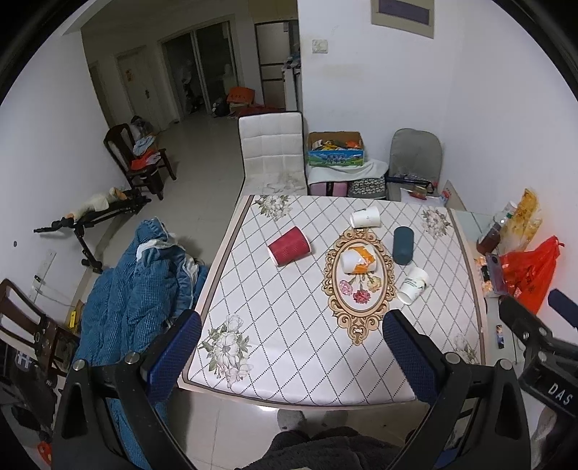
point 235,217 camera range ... 80.8 centimeters
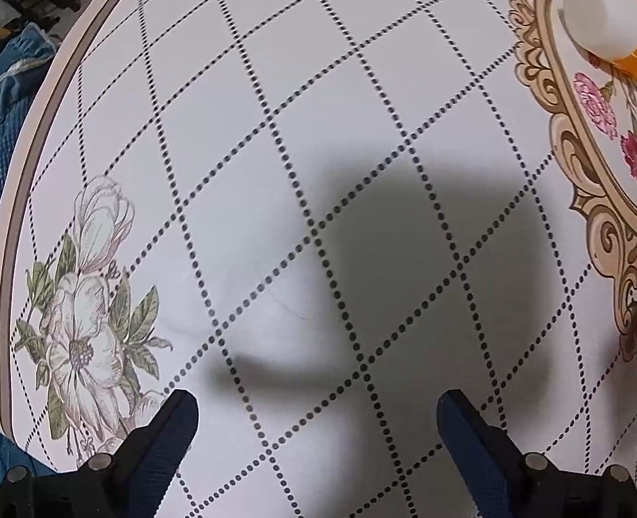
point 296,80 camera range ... 15.7 centimeters
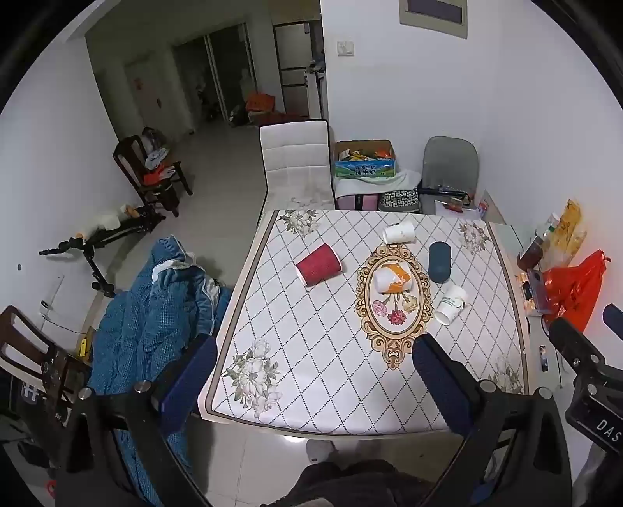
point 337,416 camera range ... 45.0 centimeters
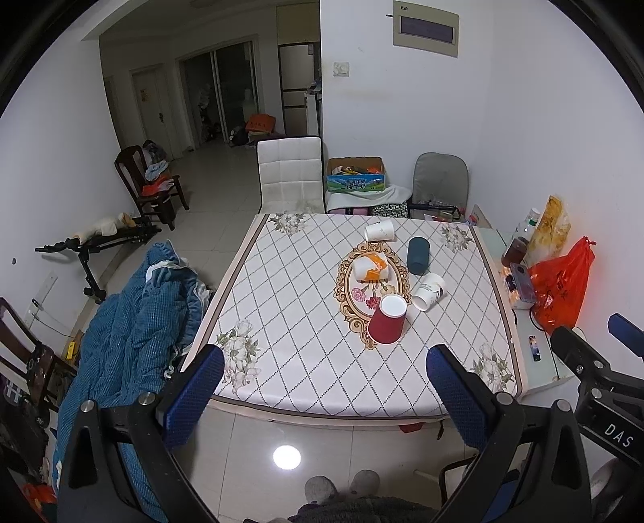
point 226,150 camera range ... 381.1 centimeters
